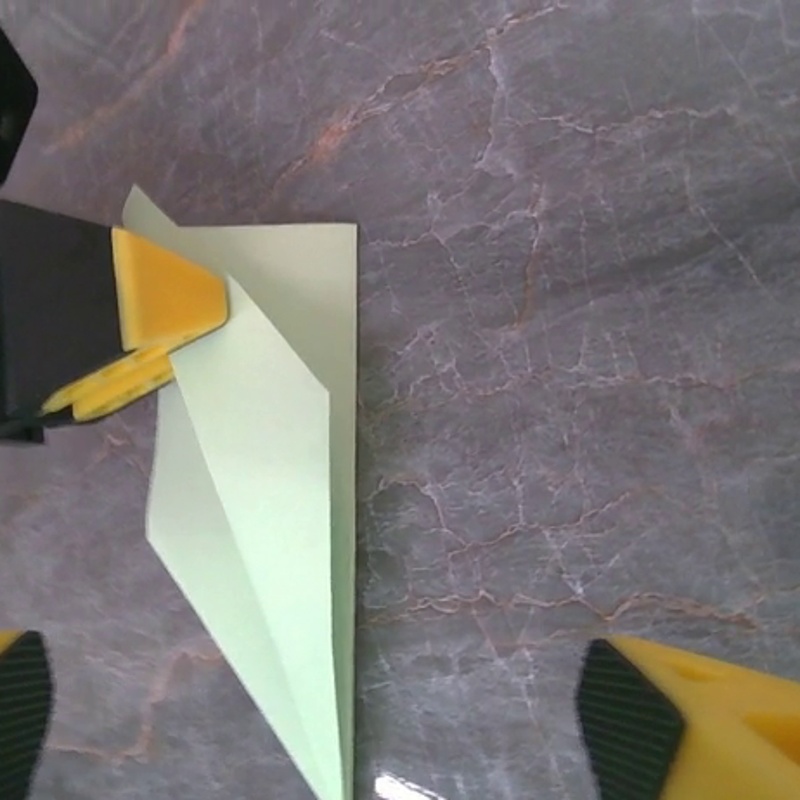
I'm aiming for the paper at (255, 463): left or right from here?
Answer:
left
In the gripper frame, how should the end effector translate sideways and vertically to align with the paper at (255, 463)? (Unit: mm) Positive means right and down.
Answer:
[-19, 35]
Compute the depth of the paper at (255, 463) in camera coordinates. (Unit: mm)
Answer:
211
